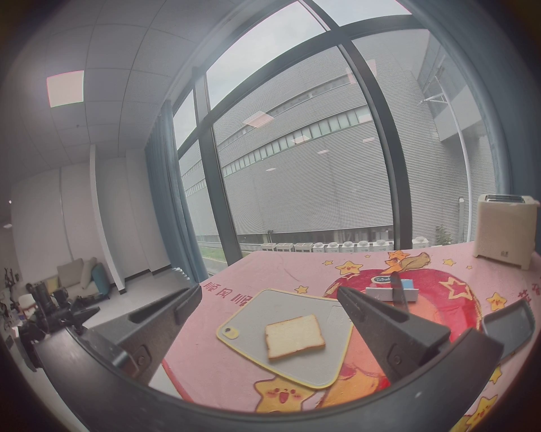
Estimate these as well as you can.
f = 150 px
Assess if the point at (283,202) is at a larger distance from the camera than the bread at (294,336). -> Yes
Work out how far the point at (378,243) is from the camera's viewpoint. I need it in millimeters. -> About 749 mm from the camera.
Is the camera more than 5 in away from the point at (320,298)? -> Yes
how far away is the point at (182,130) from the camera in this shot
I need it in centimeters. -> 165.1 cm, roughly.
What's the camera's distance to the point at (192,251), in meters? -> Depth: 1.731 m.
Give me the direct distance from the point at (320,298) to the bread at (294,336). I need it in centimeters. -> Roughly 12.0 cm.
